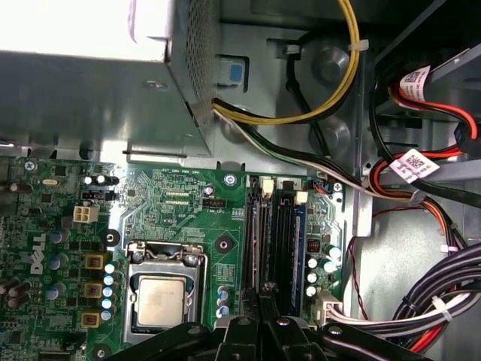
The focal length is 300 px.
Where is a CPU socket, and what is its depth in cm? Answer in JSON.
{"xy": [167, 274], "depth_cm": 19.1}
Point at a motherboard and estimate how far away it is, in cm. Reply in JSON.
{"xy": [119, 253], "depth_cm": 19.4}
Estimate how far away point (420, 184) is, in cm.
13.9
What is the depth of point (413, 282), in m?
0.219
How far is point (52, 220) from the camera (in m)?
0.195
